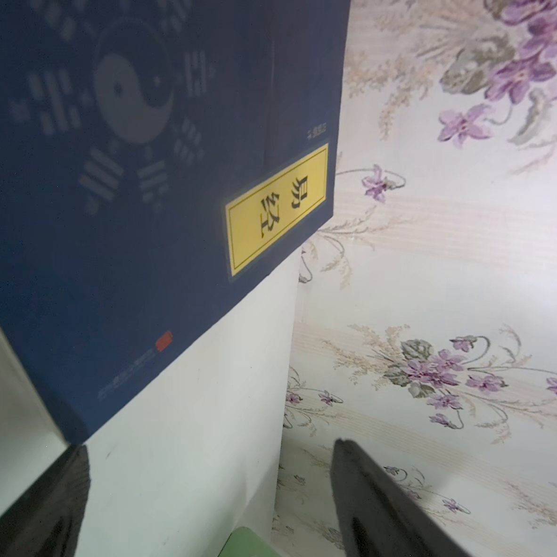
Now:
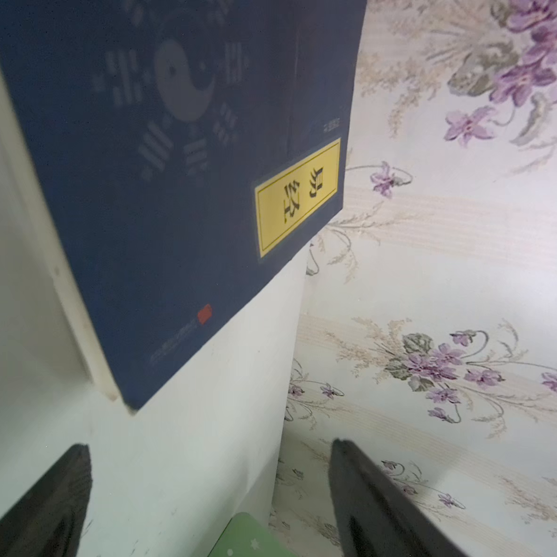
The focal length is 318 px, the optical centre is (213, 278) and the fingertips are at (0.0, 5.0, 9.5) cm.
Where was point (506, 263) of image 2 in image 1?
[507, 267]
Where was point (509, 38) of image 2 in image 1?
[504, 32]
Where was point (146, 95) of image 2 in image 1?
[86, 119]
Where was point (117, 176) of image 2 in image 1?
[53, 213]
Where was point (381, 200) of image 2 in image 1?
[374, 205]
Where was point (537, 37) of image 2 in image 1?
[534, 29]
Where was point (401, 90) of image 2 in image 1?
[391, 90]
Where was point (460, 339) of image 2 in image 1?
[461, 344]
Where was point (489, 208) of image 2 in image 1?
[488, 210]
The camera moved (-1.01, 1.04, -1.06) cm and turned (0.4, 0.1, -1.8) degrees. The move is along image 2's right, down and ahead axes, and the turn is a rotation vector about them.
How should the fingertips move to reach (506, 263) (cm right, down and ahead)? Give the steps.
Same point in image 1: (507, 267)
Lens distortion: small
Without the rotation = (507, 267) rotated by (-0.4, -0.1, 1.8) degrees = (506, 278)
Disparity in y = 278 - 263 = 15 px
Pixels from centre = 278 - 278 = 0 px
Depth = (focal length * move down - pixels from centre * move ahead) / disparity = (318 * 1.04 - 0 * (-1.06)) / 15 = (330.72 - 0) / 15 = 330.72 / 15 = 22.0 cm
Right of the camera = (x - centre x) * depth / focal length = (506 - 213) * 22.0 / 318 = 20.3 cm
Down from the camera = (y - centre y) * depth / focal length = (263 - 278) * 22.0 / 318 = -1.0 cm
From the fingertips = (right, down, depth) - fingertips = (20.3, -1.0, 22.0) - (0.0, 5.0, 9.5) = (20.3, -6.0, 12.5) cm
Is that point where the fingertips would close? no
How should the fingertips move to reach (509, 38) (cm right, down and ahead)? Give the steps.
Same point in image 1: (504, 32)
Lens distortion: small
Without the rotation = (504, 32) rotated by (-0.4, -0.1, 1.8) degrees = (509, 45)
Disparity in y = 45 - 38 = 7 px, too small to triangulate
Depth by eye ≈ 16.2 cm
Right of the camera ≈ 15.1 cm
Down from the camera ≈ -11.4 cm
From the fingertips = (right, down, depth) - fingertips = (15.1, -11.4, 16.2) - (0.0, 5.0, 9.5) = (15.1, -16.4, 6.7) cm
Is that point where the fingertips would close? no
